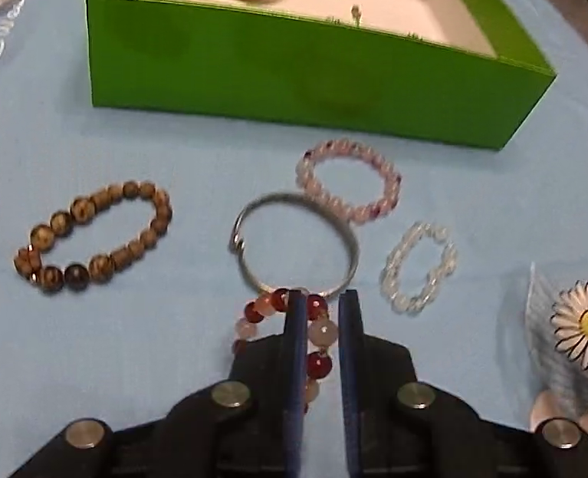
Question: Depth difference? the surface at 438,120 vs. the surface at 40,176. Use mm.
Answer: approx. 66 mm

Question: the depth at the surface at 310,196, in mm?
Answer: approx. 244 mm

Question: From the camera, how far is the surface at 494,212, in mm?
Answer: approx. 278 mm

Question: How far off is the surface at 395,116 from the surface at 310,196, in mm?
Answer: approx. 79 mm

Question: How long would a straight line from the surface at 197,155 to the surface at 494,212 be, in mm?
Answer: approx. 183 mm

